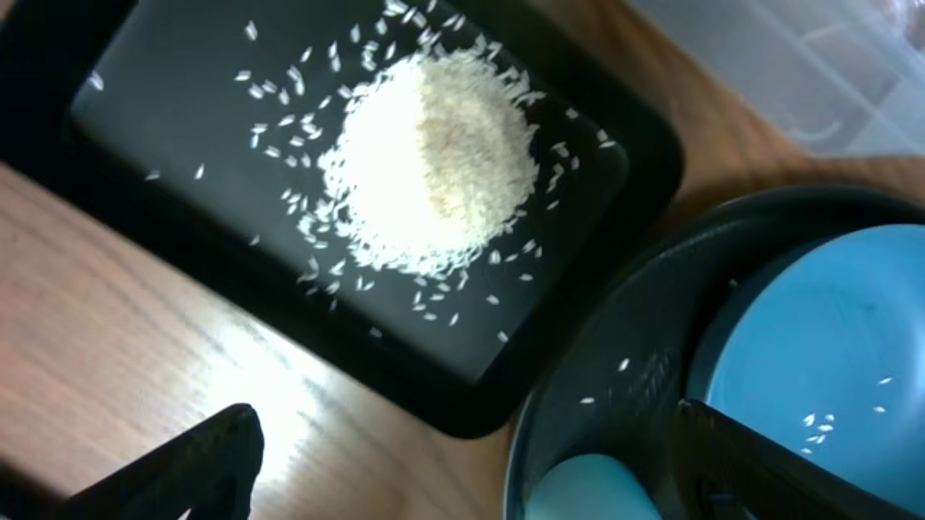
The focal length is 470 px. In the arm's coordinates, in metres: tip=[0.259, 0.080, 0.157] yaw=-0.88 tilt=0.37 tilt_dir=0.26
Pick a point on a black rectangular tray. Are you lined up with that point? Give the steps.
Black rectangular tray: at (457, 376)
Spot straight below the gripper: (416, 286)
Gap right in the image ~ 0.023 m
Gap up in the image ~ -0.052 m
Image right, in the arm's axes = (cos(yaw), sin(yaw)) = (cos(-0.88), sin(-0.88)) = (0.637, -0.771)
Image up, in the arm's axes = (-sin(yaw), cos(yaw)) = (0.771, 0.637)
Move = gap right * image right + gap up * image up = 0.023 * (0.637, -0.771) + (-0.052) * (0.771, 0.637) = (-0.025, -0.051) m
Goal = tip + move = (0.259, 0.080) + (-0.025, -0.051) = (0.234, 0.029) m
Length of the move = sqrt((-0.025)**2 + (-0.051)**2) = 0.057 m
Lined up (within 0.02 m)? 0.057 >= 0.02, so no
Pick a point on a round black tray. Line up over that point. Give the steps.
Round black tray: at (646, 324)
Spot straight below the gripper: (416, 286)
Gap right in the image ~ 0.135 m
Gap up in the image ~ -0.025 m
Image right, in the arm's axes = (cos(yaw), sin(yaw)) = (cos(-0.88), sin(-0.88)) = (0.637, -0.771)
Image up, in the arm's axes = (-sin(yaw), cos(yaw)) = (0.771, 0.637)
Move = gap right * image right + gap up * image up = 0.135 * (0.637, -0.771) + (-0.025) * (0.771, 0.637) = (0.067, -0.120) m
Goal = tip + move = (0.259, 0.080) + (0.067, -0.120) = (0.326, -0.040) m
Length of the move = sqrt(0.067**2 + (-0.120)**2) = 0.137 m
Lined up before moving (within 0.02 m)? 0.137 >= 0.02, so no
